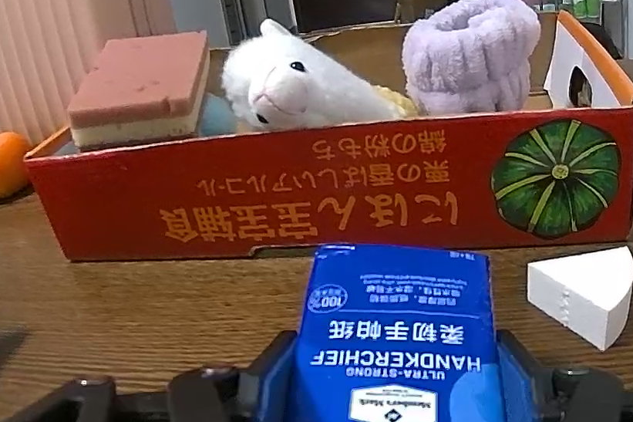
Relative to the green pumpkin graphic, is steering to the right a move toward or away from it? toward
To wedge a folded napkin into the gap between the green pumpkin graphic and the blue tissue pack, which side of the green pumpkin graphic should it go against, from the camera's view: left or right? left
